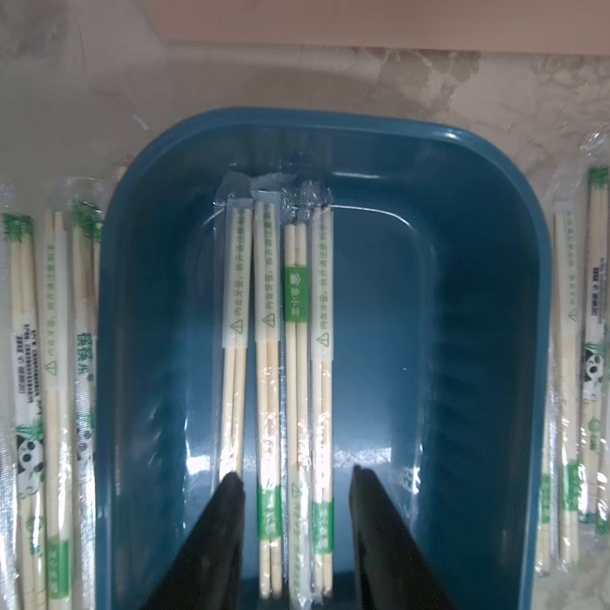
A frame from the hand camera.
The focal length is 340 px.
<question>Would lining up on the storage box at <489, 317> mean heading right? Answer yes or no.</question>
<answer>yes</answer>
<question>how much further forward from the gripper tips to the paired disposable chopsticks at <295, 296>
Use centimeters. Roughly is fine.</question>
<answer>9 centimeters</answer>
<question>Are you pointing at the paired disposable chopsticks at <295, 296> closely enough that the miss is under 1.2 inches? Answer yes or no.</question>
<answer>yes</answer>
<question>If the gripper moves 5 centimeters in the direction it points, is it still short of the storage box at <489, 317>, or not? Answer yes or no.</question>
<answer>yes</answer>
